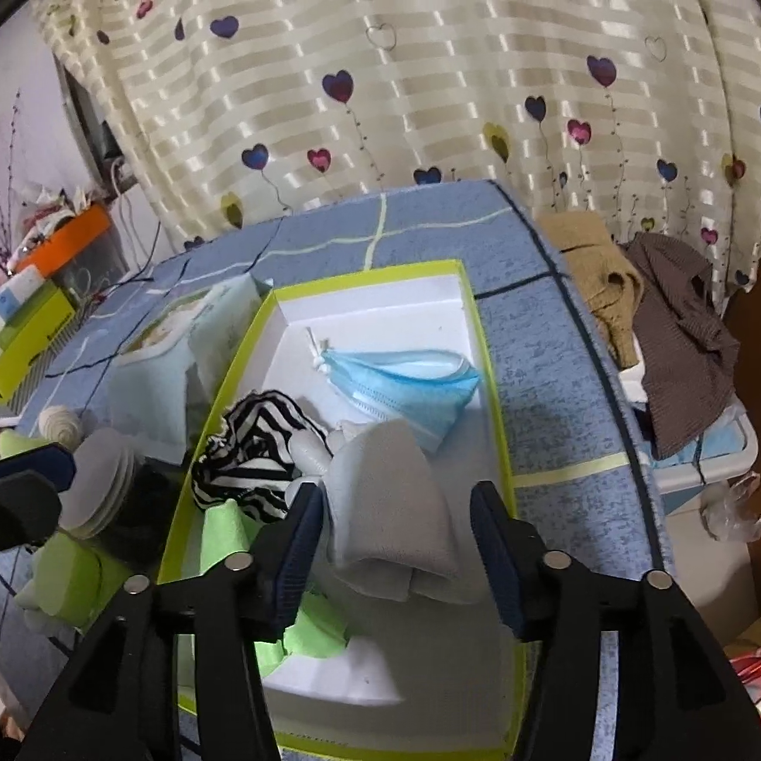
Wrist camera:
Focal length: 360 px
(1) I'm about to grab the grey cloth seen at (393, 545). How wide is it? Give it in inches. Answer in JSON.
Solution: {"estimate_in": 1.5}
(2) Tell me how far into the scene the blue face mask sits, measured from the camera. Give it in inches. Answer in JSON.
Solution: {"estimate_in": 7.1}
